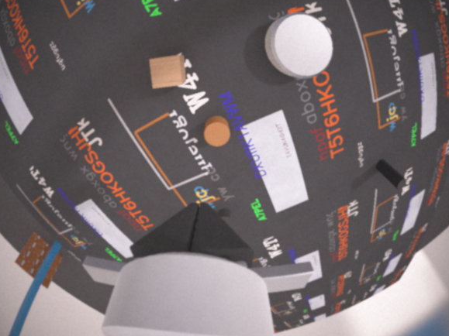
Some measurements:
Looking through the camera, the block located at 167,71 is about 20.9 centimeters away.
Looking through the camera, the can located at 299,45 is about 19.8 centimeters away.
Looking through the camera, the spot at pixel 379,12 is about 18.9 centimeters away.
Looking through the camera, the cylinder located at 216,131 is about 25.7 centimeters away.
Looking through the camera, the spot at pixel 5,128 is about 24.5 centimeters away.
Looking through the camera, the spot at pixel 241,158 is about 31.2 centimeters away.
